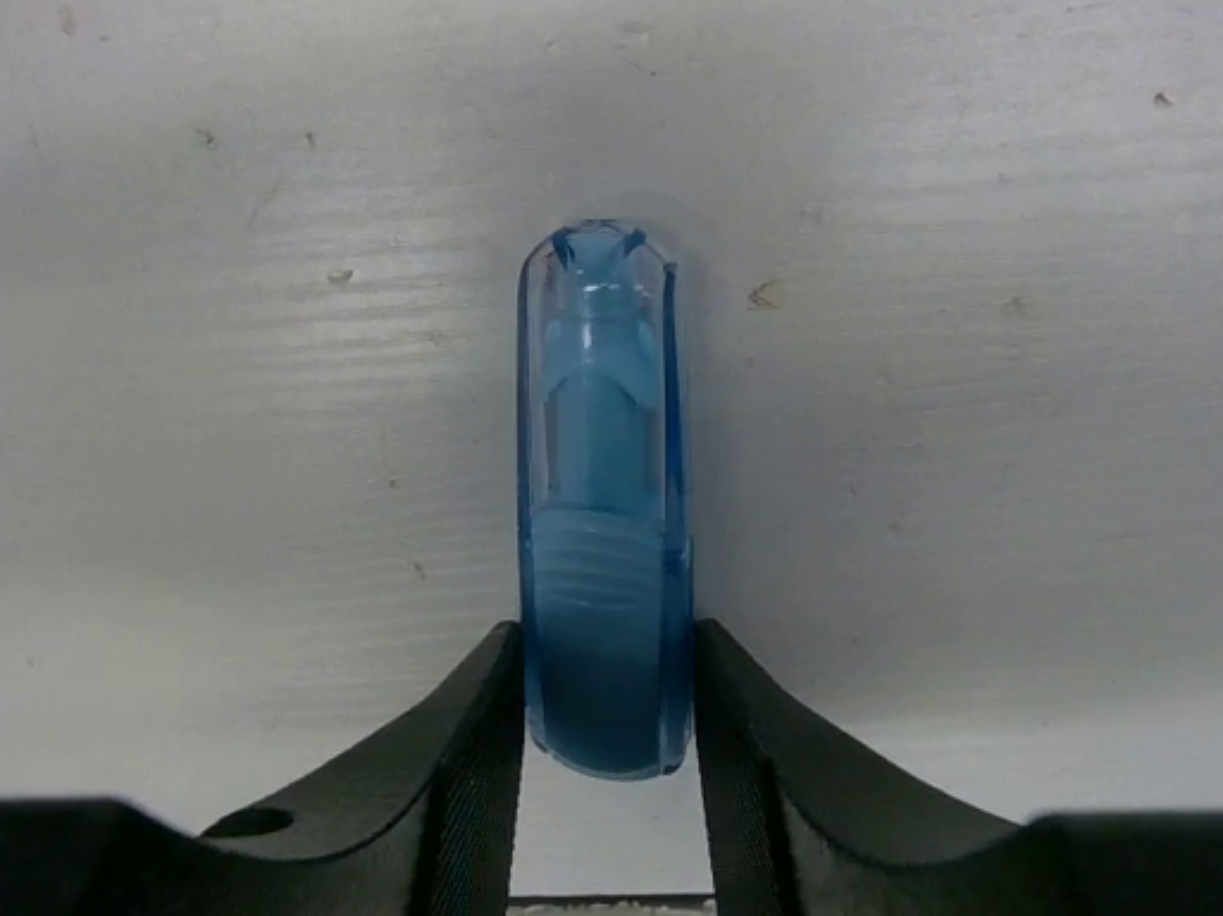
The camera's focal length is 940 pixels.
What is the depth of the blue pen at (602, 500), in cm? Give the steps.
True size ≈ 7.9 cm
Endpoints: (592, 222), (613, 778)
Size in pixels = √((613 - 592)² + (778 - 222)²) = 556 px
Distance = focal length · true size / size in pixels = 940 · 7.9 / 556 = 13.4 cm
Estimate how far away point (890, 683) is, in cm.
15.1
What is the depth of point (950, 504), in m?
0.135
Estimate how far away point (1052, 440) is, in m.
0.129
